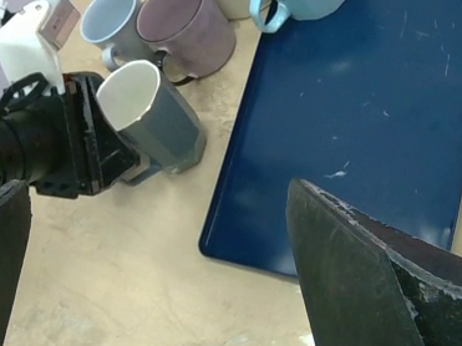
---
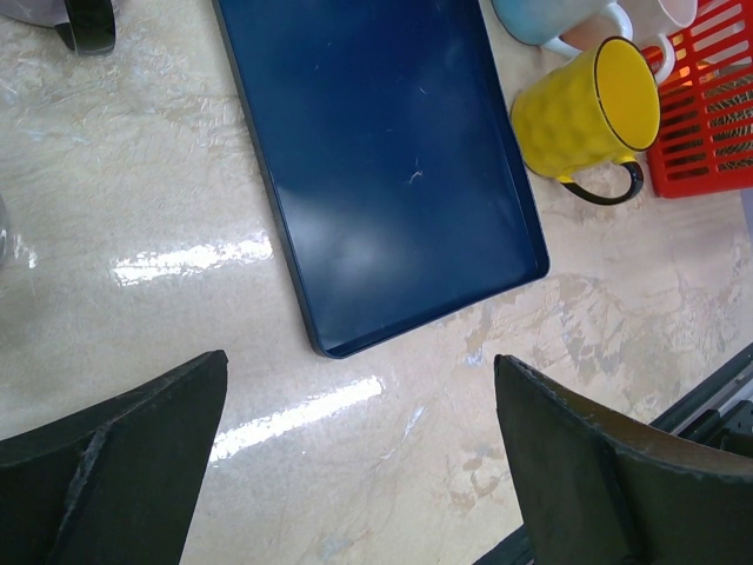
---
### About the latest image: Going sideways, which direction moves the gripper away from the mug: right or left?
Left.

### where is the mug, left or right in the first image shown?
Left.

